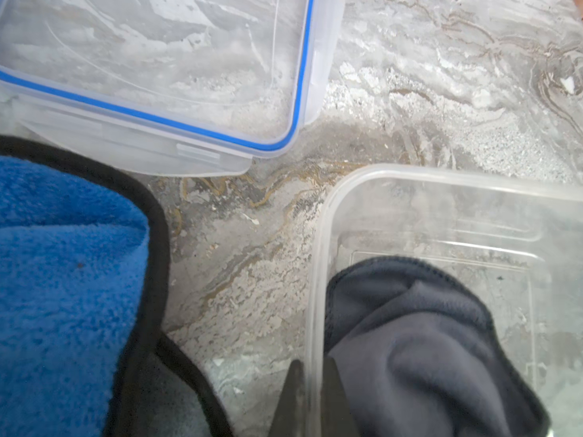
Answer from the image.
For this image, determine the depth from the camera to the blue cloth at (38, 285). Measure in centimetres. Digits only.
8.7
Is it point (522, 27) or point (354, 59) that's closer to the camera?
point (354, 59)
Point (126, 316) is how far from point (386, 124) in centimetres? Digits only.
17.6
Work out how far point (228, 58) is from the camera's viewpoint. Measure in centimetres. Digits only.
16.2
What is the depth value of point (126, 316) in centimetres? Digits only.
9.0
